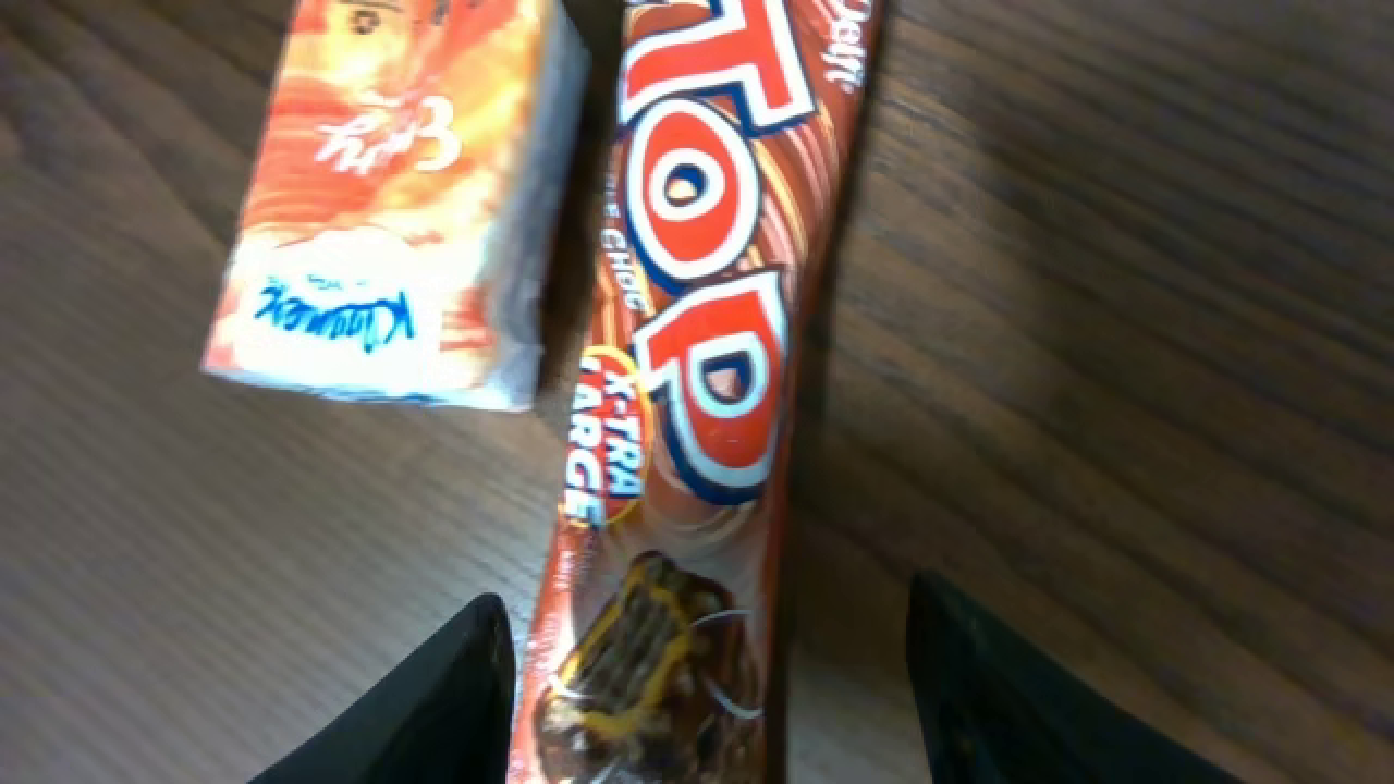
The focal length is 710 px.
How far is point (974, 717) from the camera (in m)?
0.074
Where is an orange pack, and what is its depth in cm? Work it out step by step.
Position in the image: (408, 177)
Endpoints: (255, 167), (552, 216)
Apparent size = sqrt((552 - 255)^2 + (216 - 167)^2) = 301 px
True size ≈ 5.0 cm
Depth = focal length * true size / apparent size = 710 * 5.0 / 301 = 11.8 cm
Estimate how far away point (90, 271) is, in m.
0.153
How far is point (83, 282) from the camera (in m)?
0.153
